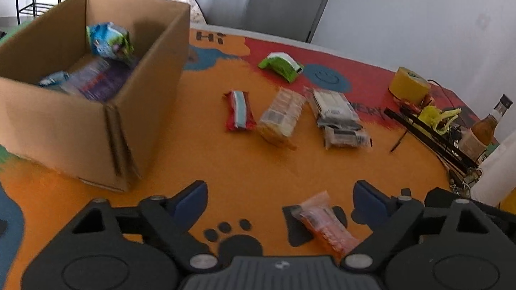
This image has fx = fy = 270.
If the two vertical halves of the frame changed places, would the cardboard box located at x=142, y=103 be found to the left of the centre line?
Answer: No.
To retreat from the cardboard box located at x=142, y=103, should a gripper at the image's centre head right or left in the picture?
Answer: Right.
